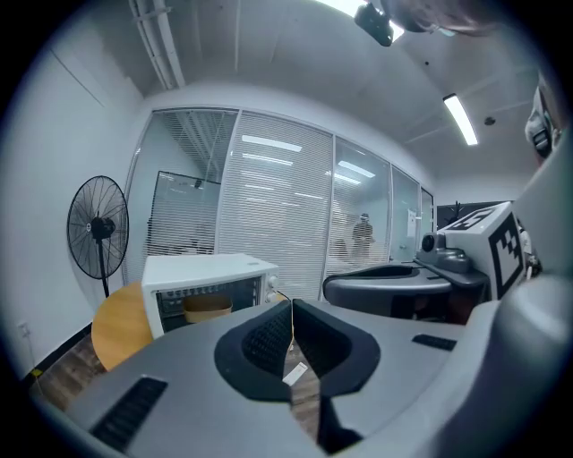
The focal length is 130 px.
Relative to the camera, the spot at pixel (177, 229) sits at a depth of 39.6 inches.
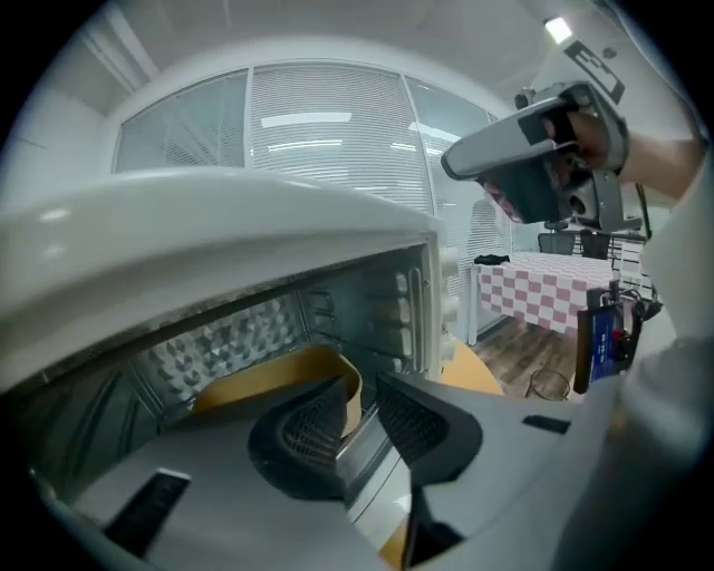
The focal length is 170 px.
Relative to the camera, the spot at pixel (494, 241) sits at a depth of 50.4 inches.
